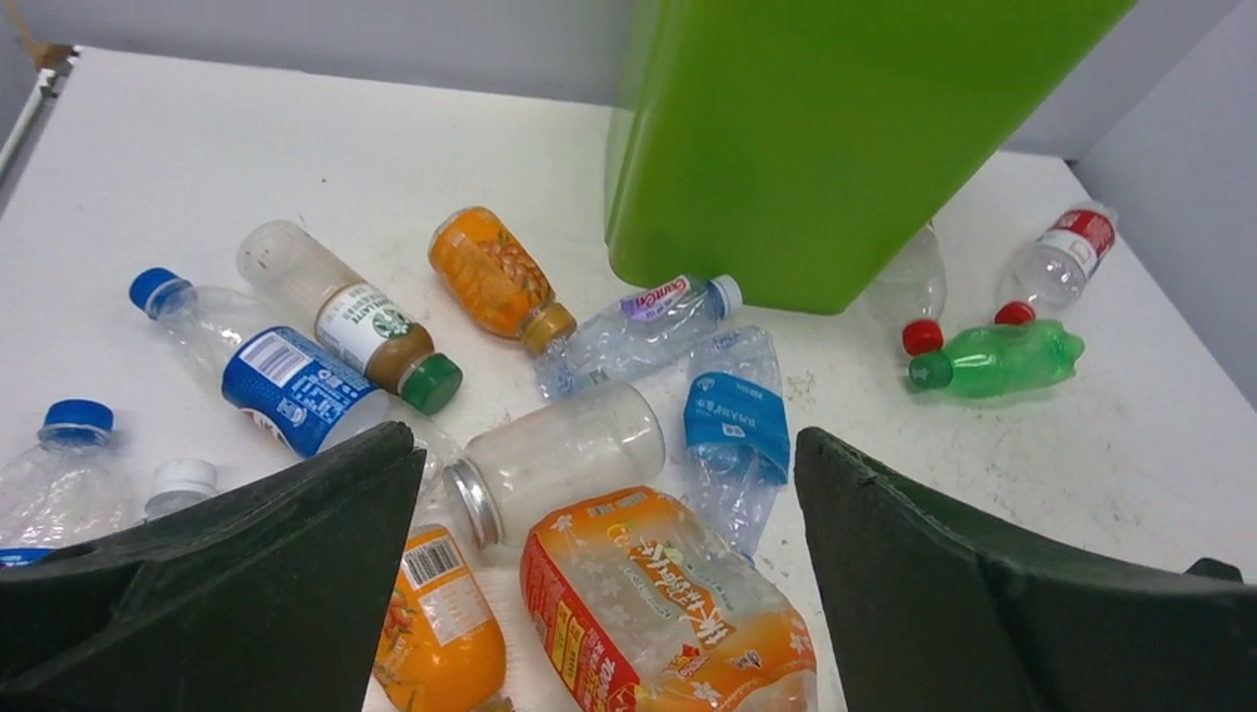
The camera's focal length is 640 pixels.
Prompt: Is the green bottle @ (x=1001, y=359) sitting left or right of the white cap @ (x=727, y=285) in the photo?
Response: Right.

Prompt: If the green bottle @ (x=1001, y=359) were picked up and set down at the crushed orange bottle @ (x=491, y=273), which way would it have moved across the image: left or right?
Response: Left.

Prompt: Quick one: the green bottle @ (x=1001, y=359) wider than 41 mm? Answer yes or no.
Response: Yes.

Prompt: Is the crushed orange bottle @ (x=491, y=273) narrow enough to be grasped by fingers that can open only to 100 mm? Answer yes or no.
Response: Yes.

